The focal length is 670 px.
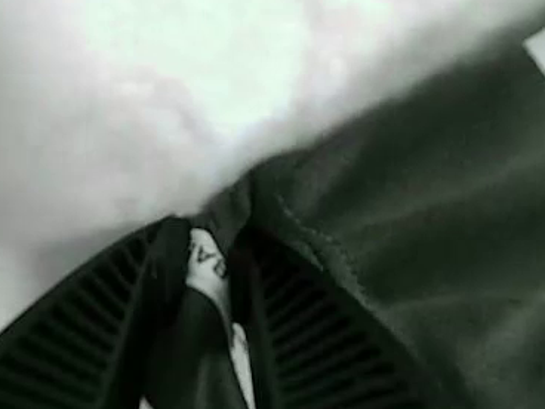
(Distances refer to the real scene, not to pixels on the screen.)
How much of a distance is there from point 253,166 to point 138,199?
25 millimetres

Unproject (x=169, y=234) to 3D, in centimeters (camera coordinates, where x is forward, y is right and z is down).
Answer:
(12.6, -1.9, 0.6)

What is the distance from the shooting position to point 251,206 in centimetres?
13.8

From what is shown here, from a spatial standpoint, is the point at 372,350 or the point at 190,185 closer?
the point at 372,350

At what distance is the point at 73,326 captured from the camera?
0.101 meters

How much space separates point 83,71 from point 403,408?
0.073 m

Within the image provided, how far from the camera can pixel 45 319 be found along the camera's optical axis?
0.330ft

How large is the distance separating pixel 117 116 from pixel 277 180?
0.115ft

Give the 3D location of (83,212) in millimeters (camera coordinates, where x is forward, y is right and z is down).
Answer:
(137, -39, 2)

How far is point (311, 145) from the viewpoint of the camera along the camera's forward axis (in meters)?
0.135

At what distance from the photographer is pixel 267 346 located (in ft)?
0.331

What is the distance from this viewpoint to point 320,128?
134mm

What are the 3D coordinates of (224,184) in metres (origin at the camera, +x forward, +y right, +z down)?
(0.138, -0.010, -0.004)

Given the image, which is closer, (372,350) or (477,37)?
(372,350)

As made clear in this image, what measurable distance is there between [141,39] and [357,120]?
0.153 ft

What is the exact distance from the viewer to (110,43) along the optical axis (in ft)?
0.363

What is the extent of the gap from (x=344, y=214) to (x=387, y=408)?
0.191ft

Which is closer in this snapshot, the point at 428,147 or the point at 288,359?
the point at 288,359

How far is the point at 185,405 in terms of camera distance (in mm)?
128

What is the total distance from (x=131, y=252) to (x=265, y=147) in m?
0.034

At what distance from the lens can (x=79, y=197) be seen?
0.438ft
